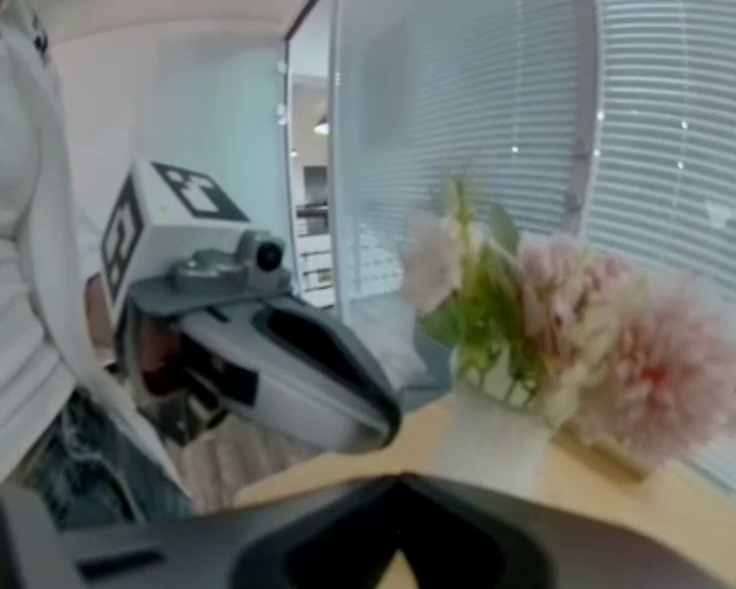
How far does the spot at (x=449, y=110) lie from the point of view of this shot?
63.8 centimetres
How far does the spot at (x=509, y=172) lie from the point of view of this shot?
52.8 centimetres
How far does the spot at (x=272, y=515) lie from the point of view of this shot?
5.7 centimetres
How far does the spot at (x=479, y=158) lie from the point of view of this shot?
59.0 centimetres
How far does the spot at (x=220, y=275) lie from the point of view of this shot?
12.9 centimetres
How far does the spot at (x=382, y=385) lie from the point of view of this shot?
11.7 centimetres
